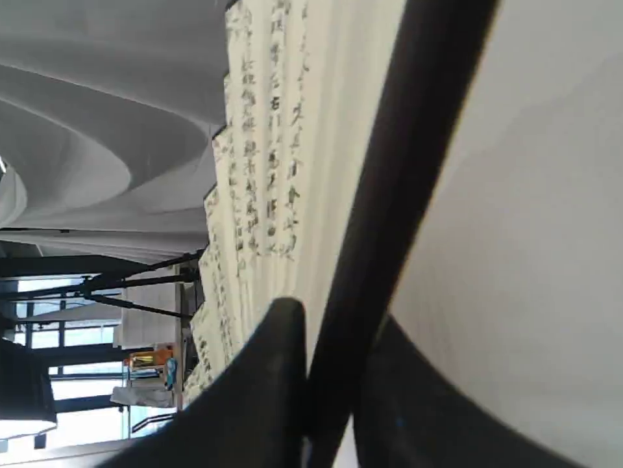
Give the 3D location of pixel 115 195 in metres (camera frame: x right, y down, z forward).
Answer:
(-0.796, -0.158, 2.430)

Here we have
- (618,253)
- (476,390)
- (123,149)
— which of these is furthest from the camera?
(123,149)

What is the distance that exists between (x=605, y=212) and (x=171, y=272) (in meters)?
2.611

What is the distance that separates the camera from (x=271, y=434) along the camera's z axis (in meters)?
0.071

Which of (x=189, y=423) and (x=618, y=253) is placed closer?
(x=189, y=423)

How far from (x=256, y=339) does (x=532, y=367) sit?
219mm

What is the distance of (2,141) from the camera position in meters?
1.893

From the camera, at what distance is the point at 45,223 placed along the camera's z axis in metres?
2.581

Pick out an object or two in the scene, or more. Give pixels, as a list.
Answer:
- pleats [270,163]

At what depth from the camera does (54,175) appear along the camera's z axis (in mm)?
2250

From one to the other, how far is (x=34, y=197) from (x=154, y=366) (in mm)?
1075

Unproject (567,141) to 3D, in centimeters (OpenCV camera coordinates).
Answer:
(11.1, -4.0, 25.2)

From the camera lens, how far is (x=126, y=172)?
2.287 meters

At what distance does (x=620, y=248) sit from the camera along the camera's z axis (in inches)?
8.97

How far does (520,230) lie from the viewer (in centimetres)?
28.3

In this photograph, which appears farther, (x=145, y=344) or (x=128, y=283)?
(x=145, y=344)

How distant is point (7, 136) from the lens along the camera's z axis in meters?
1.900
